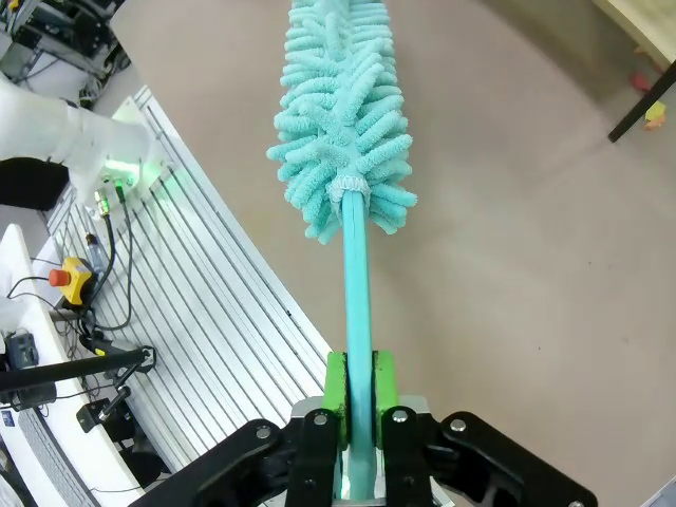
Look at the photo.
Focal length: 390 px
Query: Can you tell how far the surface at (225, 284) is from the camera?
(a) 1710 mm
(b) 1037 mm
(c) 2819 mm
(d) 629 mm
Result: d
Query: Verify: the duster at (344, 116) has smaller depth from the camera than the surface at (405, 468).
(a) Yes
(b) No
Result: b
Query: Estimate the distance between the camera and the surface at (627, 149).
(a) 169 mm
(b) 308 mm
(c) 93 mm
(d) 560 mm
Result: b
